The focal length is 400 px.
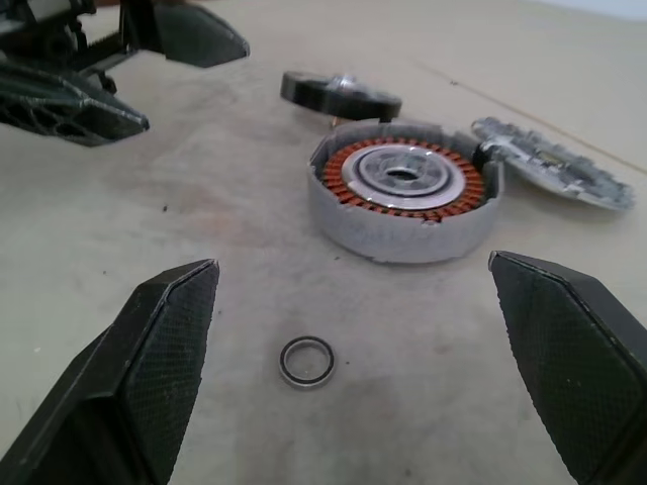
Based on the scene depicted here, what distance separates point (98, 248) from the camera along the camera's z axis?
188mm

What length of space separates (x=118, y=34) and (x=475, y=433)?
0.241 metres

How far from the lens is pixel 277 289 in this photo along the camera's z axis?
0.556 feet

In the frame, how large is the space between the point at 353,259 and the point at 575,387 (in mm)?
119

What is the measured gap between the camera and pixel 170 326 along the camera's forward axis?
7.0 cm

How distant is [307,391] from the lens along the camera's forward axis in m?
0.134

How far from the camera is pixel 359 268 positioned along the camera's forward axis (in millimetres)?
179

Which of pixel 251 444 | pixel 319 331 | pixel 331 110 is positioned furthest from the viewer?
pixel 331 110

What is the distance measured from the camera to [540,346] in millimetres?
79

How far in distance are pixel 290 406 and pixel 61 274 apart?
12.0 cm

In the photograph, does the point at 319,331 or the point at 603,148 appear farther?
the point at 603,148

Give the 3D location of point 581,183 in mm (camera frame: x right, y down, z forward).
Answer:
(138, -30, 206)

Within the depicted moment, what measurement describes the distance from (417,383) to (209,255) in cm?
10.6

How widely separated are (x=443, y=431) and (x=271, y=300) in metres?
0.080

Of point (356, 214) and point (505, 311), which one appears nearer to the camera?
point (505, 311)

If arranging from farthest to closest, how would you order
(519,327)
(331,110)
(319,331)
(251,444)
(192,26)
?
(331,110), (192,26), (319,331), (251,444), (519,327)

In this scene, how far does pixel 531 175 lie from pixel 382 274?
0.104 meters

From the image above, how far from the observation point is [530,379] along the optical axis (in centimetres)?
8.2

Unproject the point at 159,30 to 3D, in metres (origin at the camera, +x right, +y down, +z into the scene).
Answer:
(-0.082, -0.109, 0.205)

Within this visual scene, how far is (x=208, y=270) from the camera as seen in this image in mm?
96

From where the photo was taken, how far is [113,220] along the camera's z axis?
204 millimetres

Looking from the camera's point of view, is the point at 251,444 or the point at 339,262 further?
the point at 339,262

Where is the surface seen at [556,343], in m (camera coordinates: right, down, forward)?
(0.044, 0.019, 0.074)
